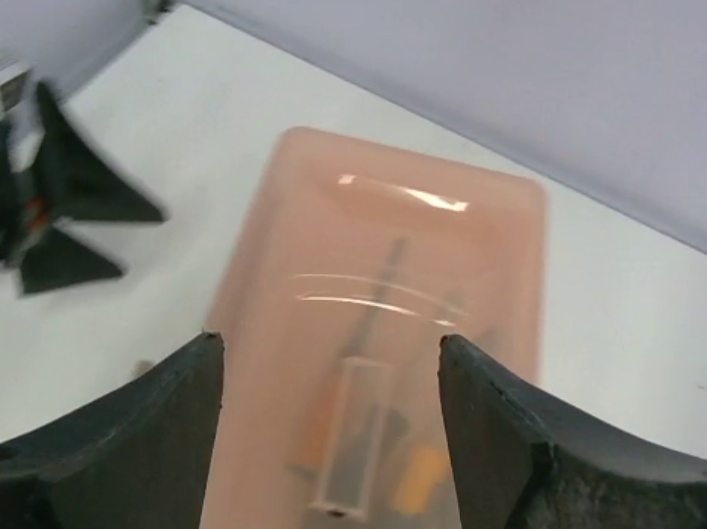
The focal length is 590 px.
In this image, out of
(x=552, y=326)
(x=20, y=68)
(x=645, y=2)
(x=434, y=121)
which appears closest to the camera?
(x=20, y=68)

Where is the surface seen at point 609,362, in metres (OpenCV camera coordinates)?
(0.248, 0.095, 0.576)

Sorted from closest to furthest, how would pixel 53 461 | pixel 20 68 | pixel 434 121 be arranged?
1. pixel 53 461
2. pixel 20 68
3. pixel 434 121

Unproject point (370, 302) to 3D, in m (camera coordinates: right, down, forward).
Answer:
(0.016, 0.037, 0.570)

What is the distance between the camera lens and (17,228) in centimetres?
37.5

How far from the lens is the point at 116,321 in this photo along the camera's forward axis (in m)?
0.537

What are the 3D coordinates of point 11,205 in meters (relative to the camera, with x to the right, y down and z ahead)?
(-0.222, -0.038, 0.374)

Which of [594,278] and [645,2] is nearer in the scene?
[645,2]

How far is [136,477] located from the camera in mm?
85

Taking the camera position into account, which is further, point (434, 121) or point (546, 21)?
point (434, 121)

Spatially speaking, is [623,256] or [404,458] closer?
[404,458]

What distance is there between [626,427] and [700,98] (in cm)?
30.6

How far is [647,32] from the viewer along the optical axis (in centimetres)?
52.1

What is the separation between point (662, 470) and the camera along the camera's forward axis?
0.214 ft

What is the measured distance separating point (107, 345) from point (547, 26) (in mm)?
502

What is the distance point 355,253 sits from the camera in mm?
580

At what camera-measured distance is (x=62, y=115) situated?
0.381 m

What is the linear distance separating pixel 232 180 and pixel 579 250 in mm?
377

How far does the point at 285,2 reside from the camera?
0.686m

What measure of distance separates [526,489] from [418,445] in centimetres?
44.7

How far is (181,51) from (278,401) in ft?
1.480

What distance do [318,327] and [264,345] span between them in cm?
5.4

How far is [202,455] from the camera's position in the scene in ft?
0.415
